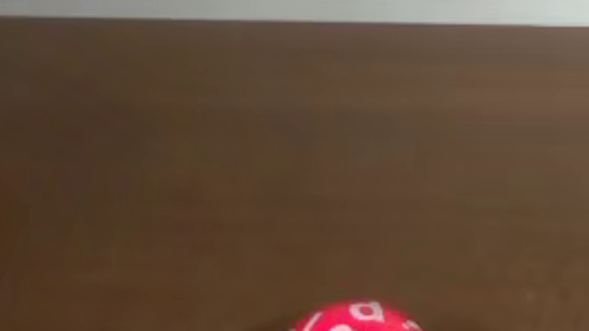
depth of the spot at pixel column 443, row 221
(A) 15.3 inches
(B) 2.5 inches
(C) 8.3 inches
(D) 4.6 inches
(A) 15.3 inches
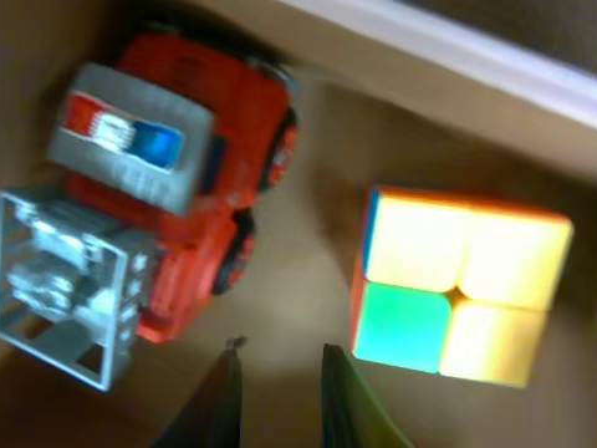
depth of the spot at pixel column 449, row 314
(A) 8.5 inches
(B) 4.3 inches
(B) 4.3 inches
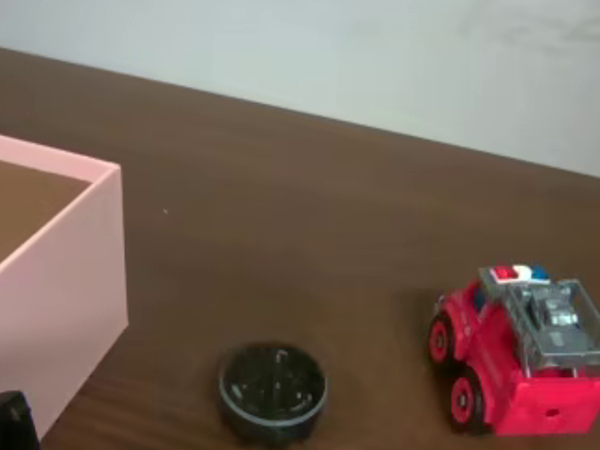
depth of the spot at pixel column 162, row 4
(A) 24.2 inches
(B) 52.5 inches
(A) 24.2 inches
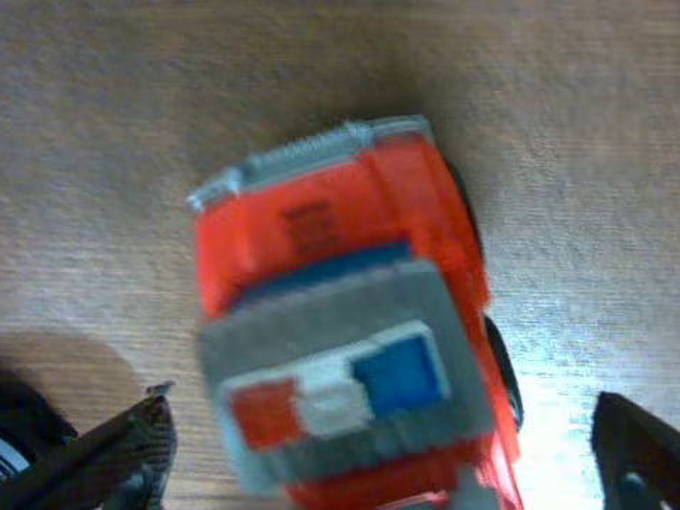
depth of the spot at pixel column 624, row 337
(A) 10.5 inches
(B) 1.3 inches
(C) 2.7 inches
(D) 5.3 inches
(D) 5.3 inches
